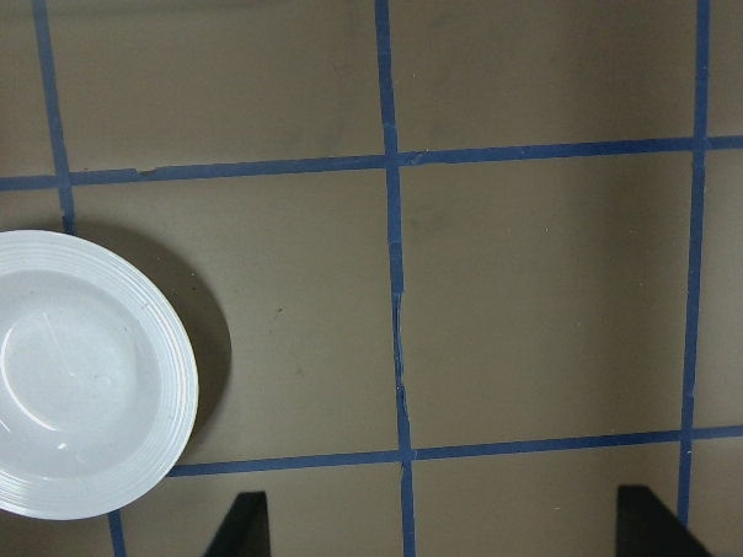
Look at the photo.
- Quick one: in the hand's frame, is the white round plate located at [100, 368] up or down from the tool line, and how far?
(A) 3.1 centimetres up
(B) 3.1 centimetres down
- (B)
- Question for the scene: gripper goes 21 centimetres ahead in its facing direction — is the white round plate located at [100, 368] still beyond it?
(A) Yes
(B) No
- (A)
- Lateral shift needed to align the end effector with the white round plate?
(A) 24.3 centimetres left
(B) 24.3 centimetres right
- (A)
